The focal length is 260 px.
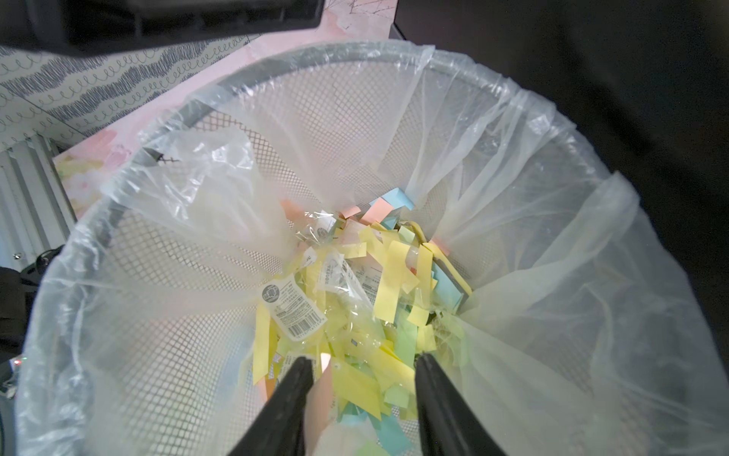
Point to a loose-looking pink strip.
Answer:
[320,390]

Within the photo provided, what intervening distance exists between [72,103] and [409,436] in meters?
0.670

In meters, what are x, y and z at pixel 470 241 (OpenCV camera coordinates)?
(0.083, 0.013, 0.194)

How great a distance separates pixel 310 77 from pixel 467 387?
7.57 inches

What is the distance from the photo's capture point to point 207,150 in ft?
0.395

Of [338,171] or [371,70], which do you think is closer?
[371,70]

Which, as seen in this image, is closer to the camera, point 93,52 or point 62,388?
point 93,52

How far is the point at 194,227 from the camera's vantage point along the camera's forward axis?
5.30 inches

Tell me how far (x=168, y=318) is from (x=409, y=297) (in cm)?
17.5

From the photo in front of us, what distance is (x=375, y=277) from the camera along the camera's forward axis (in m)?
0.236

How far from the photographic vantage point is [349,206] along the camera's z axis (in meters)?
0.275

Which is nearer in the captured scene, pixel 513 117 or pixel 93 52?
pixel 93 52

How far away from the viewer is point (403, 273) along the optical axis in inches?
9.56

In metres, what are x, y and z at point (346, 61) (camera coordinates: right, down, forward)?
(-0.008, -0.077, 0.131)

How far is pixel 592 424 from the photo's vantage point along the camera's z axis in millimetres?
96

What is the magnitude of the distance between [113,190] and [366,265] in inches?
7.08

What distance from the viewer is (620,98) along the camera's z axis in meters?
0.108

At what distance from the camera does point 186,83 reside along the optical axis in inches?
17.99
